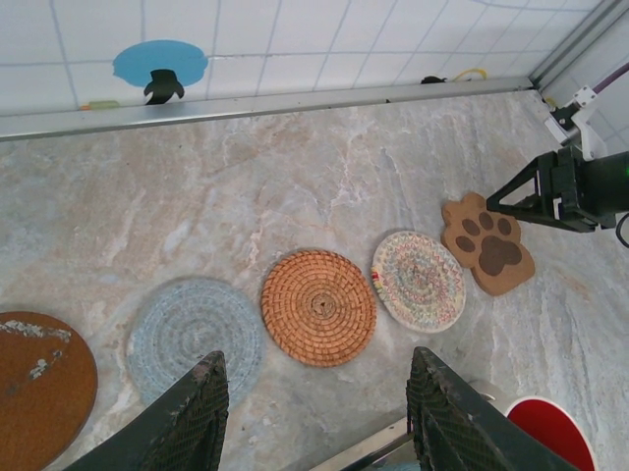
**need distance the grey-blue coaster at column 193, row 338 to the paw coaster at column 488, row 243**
0.332 meters

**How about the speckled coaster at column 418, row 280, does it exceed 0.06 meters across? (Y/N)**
Y

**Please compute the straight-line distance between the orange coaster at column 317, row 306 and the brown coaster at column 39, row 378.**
0.210 meters

